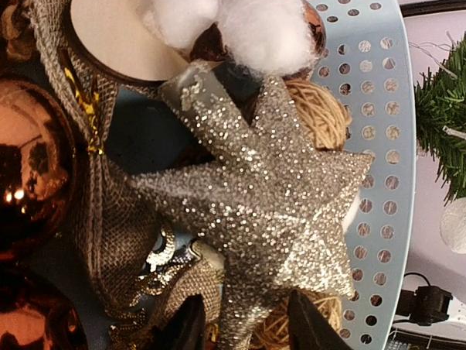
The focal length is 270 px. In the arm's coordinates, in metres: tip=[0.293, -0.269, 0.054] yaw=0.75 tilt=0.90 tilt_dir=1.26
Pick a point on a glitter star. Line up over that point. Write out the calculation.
Glitter star: pixel (268, 204)
Spot straight below the gripper: (247, 305)
Gap right in the picture ≈ -0.007 m, ignoring height (the point only appears right of the landing spot because of the viewpoint)
Gap up in the picture ≈ 0.042 m
Picture right, in the arm's axes = (cos(yaw), sin(yaw)) = (cos(0.75), sin(0.75)) = (0.732, 0.682)
Picture up, in the arm's axes = (-sin(yaw), cos(yaw)) = (-0.682, 0.732)
Move = gap right · picture right + gap up · picture up = -0.007 · (0.732, 0.682) + 0.042 · (-0.682, 0.732) = (-0.034, 0.026) m
Target = tip + move = (0.293, -0.269) + (-0.034, 0.026) = (0.259, -0.243) m
Distance to move = √((-0.034)² + 0.026²) = 0.043 m
Lined up to begin with (within 0.02 m)? 0.043 ≥ 0.02, so no
